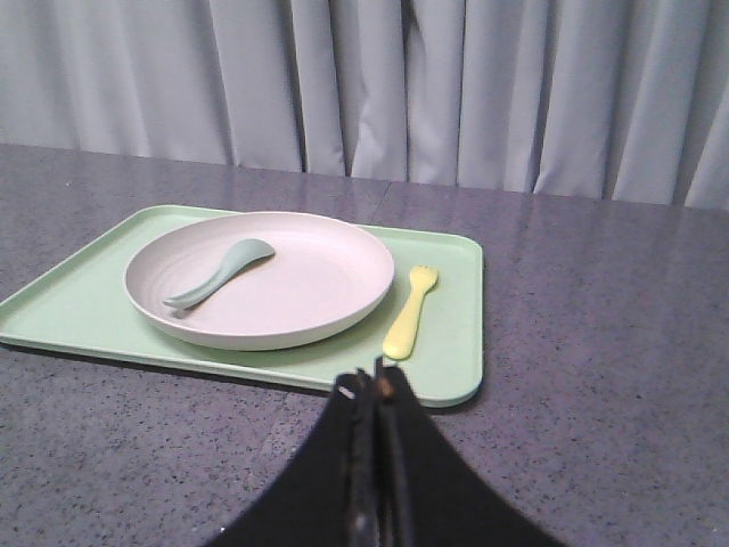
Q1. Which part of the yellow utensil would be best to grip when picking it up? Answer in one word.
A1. Handle

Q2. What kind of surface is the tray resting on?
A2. The tray is resting on a dark grey, speckled surface.

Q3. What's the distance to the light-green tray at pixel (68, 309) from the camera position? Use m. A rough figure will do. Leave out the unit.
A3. 0.46

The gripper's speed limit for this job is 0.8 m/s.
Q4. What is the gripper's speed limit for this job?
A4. 0.8 m/s

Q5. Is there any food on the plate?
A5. No, there is no food on the plate.

